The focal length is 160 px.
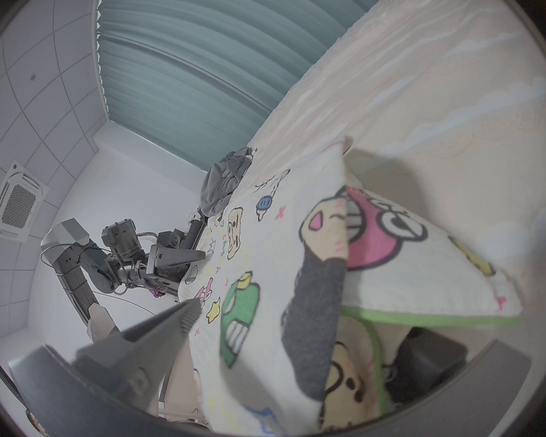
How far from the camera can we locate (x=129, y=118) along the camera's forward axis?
5.662 feet

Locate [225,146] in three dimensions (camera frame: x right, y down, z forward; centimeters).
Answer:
(-61.9, -94.6, 197.3)

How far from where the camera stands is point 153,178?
7.162ft

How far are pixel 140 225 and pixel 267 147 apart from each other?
2649 millimetres

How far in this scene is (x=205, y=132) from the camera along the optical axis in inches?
72.10

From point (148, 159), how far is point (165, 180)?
1.509 feet

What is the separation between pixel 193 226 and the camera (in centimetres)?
236.7

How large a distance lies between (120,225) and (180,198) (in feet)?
8.284

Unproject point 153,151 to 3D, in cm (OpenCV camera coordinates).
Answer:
(-195.5, -110.9, 216.4)

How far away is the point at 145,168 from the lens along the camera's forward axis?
2117 millimetres

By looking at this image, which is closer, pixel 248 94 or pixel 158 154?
pixel 248 94

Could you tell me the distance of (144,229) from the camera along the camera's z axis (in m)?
2.130

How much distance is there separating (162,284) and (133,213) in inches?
108.21

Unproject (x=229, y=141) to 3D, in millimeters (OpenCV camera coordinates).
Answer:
(-542, -974, 1884)

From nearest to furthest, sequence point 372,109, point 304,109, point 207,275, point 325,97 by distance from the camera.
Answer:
point 372,109 → point 207,275 → point 325,97 → point 304,109

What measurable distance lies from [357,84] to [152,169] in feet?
9.616

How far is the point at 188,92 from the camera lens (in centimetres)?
132.7

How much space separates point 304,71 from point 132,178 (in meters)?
2.769

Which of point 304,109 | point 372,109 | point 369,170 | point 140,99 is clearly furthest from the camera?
point 140,99

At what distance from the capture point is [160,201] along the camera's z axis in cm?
224.9

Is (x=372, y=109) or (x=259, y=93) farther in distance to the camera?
(x=259, y=93)

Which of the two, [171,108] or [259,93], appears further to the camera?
[171,108]

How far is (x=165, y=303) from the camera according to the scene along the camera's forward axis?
6.815 feet
